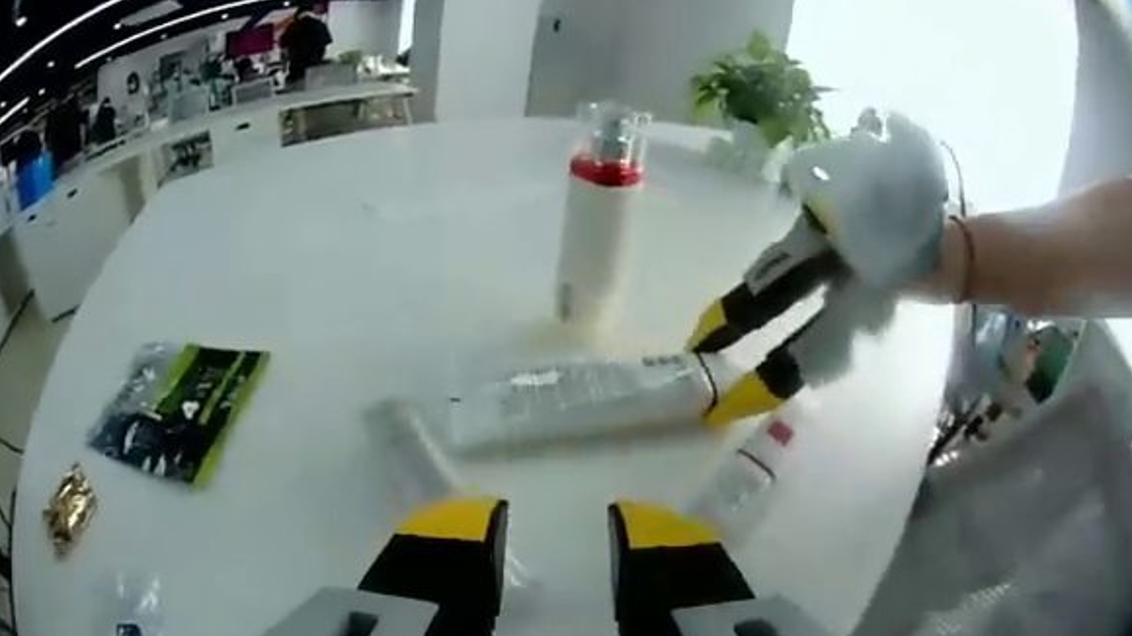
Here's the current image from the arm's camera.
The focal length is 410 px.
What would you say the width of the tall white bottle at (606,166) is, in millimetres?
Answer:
45
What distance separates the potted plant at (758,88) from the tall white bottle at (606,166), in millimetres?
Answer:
851
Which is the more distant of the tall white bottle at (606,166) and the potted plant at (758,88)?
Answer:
potted plant
